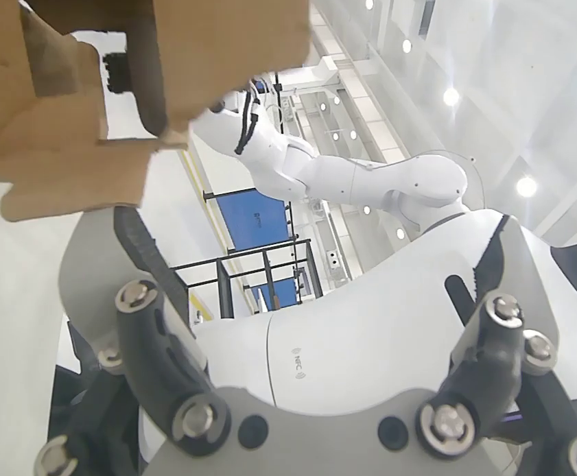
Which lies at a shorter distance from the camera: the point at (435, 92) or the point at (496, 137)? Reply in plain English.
In the comparison between the point at (435, 92) and the point at (496, 137), the closer to the camera is the point at (496, 137).

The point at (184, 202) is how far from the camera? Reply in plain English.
Measured from the camera, the point at (184, 202) is 3.51 m away.

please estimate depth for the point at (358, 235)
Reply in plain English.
The distance between the lens and the point at (358, 235) is 5.73 m.

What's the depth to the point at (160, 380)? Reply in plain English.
The camera is separated from the point at (160, 380) by 0.07 m.

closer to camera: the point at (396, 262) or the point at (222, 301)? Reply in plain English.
The point at (396, 262) and the point at (222, 301) differ in depth, and the closer of them is the point at (396, 262).

